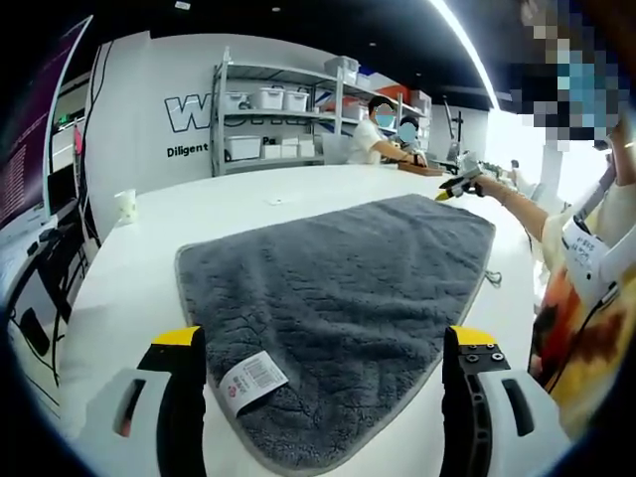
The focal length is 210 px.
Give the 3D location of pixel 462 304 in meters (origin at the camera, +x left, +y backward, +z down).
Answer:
(-0.167, -0.200, 0.079)

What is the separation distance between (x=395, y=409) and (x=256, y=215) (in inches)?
16.52

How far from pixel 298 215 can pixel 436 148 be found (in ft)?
21.079

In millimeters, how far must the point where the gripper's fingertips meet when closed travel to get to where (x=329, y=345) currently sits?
50

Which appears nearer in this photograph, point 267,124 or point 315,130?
point 267,124

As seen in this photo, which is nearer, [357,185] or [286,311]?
[286,311]

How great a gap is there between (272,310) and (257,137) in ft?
8.082

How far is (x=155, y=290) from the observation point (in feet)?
0.651

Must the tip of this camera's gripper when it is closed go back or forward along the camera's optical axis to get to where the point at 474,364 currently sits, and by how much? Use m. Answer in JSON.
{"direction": "back", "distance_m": 0.064}

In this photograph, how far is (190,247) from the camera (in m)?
0.287

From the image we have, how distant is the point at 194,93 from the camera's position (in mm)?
1747

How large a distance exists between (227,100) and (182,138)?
0.755 meters

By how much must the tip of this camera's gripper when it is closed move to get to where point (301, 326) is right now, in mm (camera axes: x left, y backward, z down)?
(15, -50, 28)

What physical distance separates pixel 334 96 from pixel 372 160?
210.2 cm

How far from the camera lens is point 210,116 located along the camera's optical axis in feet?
6.629

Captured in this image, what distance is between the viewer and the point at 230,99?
1.709 meters

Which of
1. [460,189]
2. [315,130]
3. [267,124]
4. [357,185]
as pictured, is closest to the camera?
[460,189]

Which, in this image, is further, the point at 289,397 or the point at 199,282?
the point at 199,282

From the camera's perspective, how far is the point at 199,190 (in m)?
0.685

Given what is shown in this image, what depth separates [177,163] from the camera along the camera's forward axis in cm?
198.9

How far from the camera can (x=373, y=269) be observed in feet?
0.851

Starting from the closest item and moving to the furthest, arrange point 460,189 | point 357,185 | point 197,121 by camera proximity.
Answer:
point 460,189
point 357,185
point 197,121

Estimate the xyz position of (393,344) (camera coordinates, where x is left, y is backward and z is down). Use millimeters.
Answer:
(-61, -157, 91)

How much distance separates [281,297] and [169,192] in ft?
2.603

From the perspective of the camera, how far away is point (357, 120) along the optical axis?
2.757 metres

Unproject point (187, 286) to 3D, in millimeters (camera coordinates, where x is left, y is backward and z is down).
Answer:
(161, -210, 58)

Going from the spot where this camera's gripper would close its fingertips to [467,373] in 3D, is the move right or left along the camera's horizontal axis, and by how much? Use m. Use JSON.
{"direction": "right", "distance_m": 0.063}
